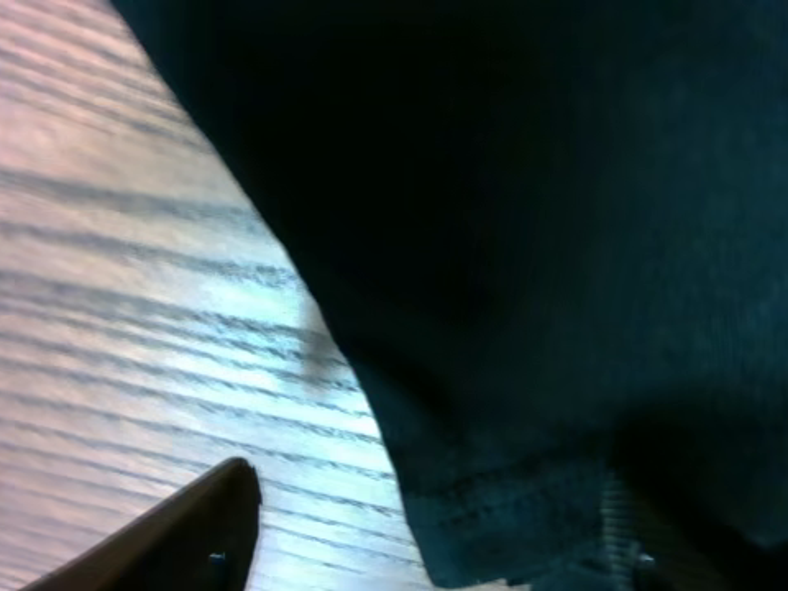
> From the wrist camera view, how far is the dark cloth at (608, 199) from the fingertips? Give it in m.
0.059 metres
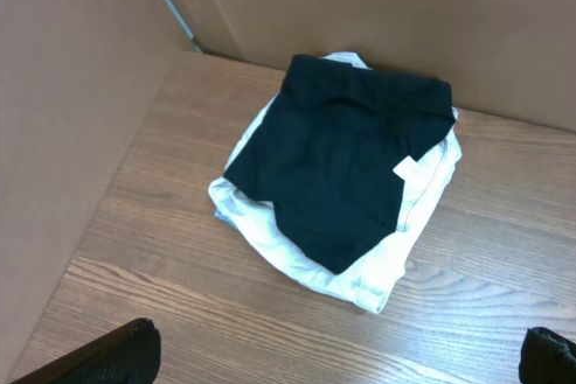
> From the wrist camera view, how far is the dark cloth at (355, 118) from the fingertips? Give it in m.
0.411 metres
